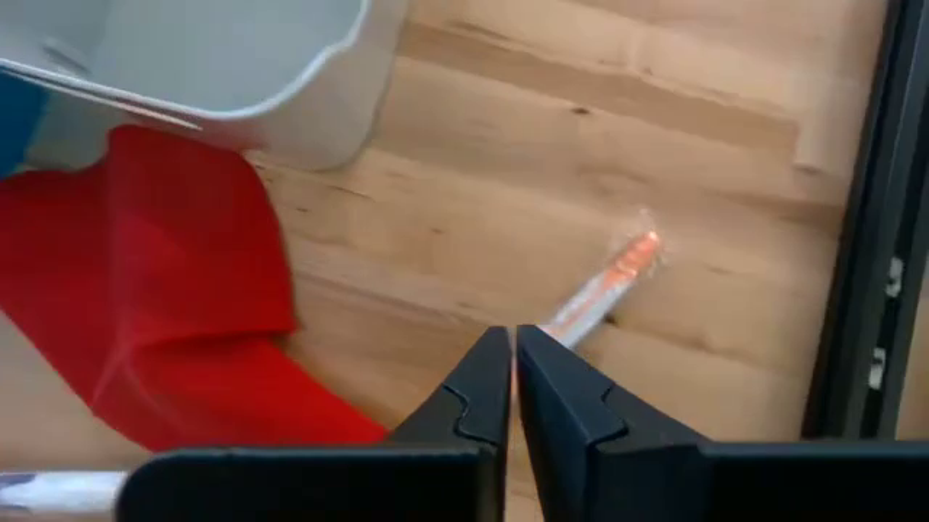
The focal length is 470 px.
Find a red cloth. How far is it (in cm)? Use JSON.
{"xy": [147, 276], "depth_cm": 16.8}
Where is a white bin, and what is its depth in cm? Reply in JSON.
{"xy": [256, 73], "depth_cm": 20.1}
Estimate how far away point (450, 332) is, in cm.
19.4
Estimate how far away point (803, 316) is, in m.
0.195
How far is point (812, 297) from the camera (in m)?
0.196
